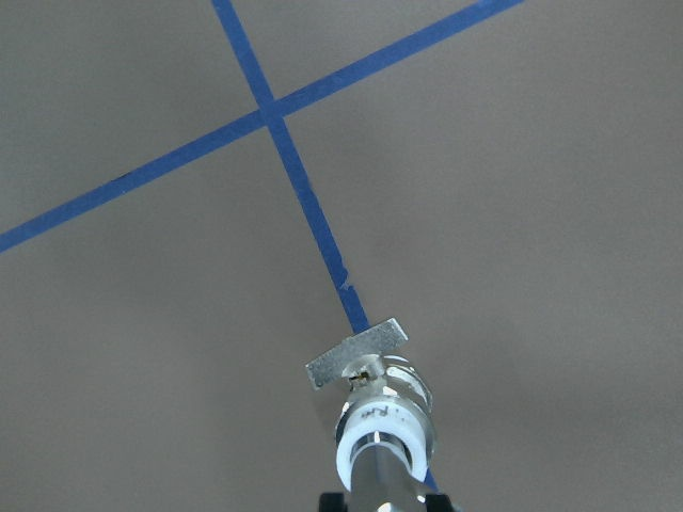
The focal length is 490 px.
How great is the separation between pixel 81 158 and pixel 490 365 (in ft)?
0.868

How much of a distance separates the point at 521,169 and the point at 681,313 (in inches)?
4.37

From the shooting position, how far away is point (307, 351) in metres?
0.282

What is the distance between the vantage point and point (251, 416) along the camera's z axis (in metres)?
0.289

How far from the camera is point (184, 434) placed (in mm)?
296

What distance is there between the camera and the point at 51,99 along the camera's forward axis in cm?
29.2

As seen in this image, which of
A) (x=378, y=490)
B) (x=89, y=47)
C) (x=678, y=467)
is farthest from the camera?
(x=89, y=47)

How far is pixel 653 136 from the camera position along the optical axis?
250 millimetres

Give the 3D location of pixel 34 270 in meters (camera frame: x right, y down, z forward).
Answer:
(-0.188, 0.010, 0.302)

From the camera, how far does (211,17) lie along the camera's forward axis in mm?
276

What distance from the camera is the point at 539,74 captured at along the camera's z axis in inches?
10.06

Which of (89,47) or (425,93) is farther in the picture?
(89,47)

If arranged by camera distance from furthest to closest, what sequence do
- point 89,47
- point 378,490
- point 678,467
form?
1. point 89,47
2. point 678,467
3. point 378,490

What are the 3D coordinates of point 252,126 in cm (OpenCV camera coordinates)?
(-5.0, -7.2, 27.7)

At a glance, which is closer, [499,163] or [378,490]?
[378,490]

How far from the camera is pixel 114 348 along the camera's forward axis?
0.298m

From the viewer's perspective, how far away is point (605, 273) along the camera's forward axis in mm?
258

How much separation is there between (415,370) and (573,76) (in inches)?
6.85

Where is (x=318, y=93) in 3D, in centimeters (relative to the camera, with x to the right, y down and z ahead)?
(-1.3, -8.9, 27.1)

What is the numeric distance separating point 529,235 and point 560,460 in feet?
0.407

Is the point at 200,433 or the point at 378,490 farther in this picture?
the point at 200,433

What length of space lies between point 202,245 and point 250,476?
0.458ft

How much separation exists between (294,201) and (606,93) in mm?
173
